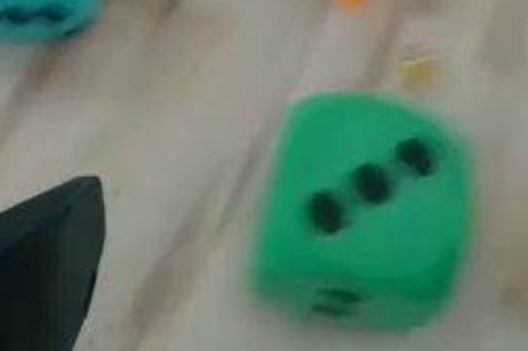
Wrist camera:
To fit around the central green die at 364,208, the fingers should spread 8 cm.
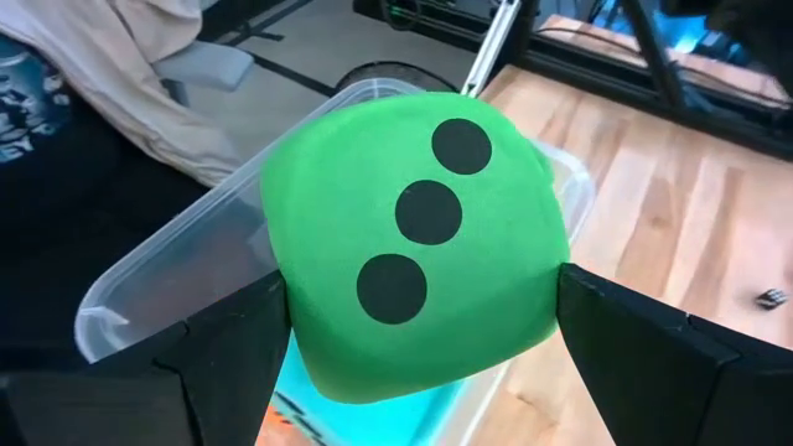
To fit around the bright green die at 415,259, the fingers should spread 7 cm.
